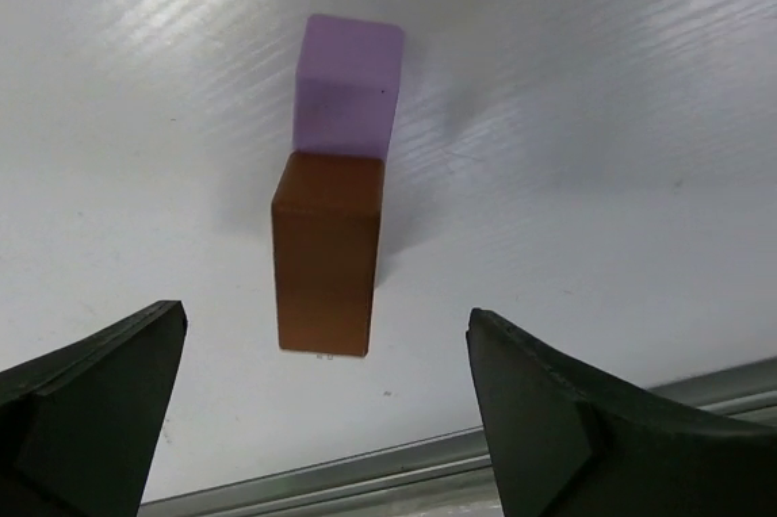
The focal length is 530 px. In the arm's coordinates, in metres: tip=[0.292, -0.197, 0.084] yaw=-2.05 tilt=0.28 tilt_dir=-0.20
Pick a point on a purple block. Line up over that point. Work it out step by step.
Purple block: pixel (348, 72)
Going straight down, the gripper lands at: (327, 289)
Error right in the picture ≈ 0.003 m
Error up in the picture ≈ 0.056 m
Picture right, in the arm's axes = (cos(yaw), sin(yaw)) = (cos(-2.05), sin(-2.05)) = (-0.461, -0.887)
Picture up, in the arm's axes = (-sin(yaw), cos(yaw)) = (0.887, -0.461)
Move = error right * picture right + error up * picture up = 0.003 * (-0.461, -0.887) + 0.056 * (0.887, -0.461) = (0.048, -0.028) m
Target = tip + move = (0.292, -0.197) + (0.048, -0.028) = (0.340, -0.225) m
Distance to move = sqrt(0.048^2 + (-0.028)^2) = 0.056 m
Already lined up (within 0.02 m)? 0.056 >= 0.02, so no
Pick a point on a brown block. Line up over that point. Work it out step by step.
Brown block: pixel (326, 203)
Going straight down, the gripper lands at: (327, 289)
Error right in the picture ≈ 0.000 m
Error up in the picture ≈ 0.029 m
Picture right, in the arm's axes = (cos(yaw), sin(yaw)) = (cos(-2.05), sin(-2.05)) = (-0.461, -0.887)
Picture up, in the arm's axes = (-sin(yaw), cos(yaw)) = (0.887, -0.461)
Move = error right * picture right + error up * picture up = 0.000 * (-0.461, -0.887) + 0.029 * (0.887, -0.461) = (0.026, -0.013) m
Target = tip + move = (0.292, -0.197) + (0.026, -0.013) = (0.318, -0.210) m
Distance to move = sqrt(0.026^2 + (-0.013)^2) = 0.029 m
Already lined up (within 0.02 m)? 0.029 >= 0.02, so no
